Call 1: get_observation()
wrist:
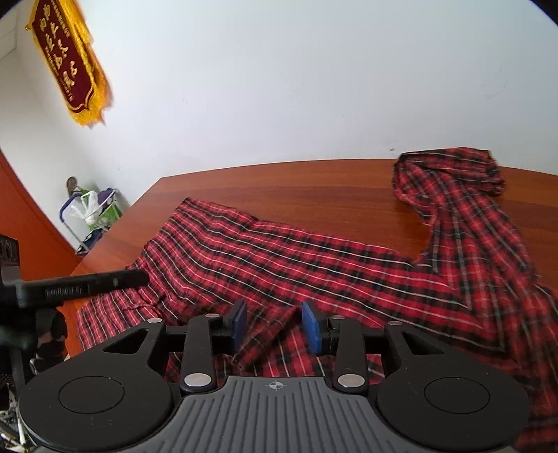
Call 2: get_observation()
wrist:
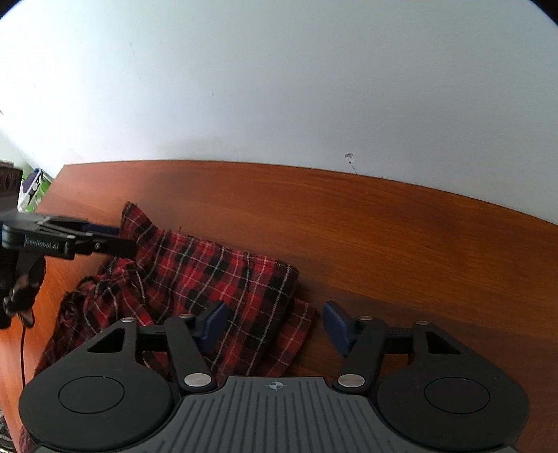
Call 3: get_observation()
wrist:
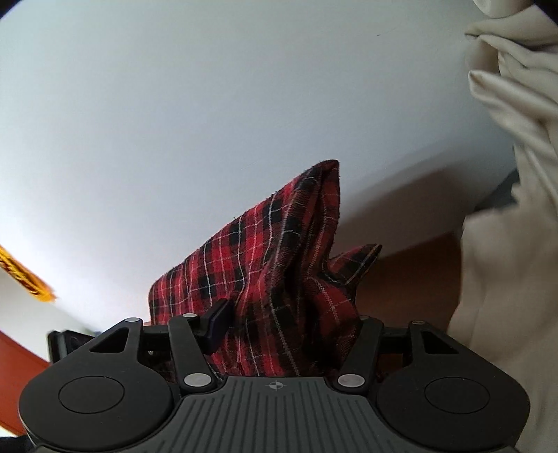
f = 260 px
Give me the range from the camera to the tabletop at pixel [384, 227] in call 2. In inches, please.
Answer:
7.6 inches
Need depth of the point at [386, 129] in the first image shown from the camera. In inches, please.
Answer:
16.4 inches
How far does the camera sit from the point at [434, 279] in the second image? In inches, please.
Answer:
6.3 inches
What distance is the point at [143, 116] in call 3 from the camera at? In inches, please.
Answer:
9.9 inches
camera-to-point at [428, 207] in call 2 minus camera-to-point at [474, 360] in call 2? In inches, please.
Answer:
5.2 inches
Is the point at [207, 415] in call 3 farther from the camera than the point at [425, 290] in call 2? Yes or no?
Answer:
No
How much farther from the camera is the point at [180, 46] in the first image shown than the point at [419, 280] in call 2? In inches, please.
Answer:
12.1 inches
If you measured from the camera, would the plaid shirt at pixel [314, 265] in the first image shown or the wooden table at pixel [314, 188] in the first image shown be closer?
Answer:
The plaid shirt
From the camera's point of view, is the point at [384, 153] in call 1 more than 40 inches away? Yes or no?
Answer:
No
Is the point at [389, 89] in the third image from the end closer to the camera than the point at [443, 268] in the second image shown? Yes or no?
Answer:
No
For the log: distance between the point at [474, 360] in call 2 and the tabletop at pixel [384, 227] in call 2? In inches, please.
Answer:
5.8 inches
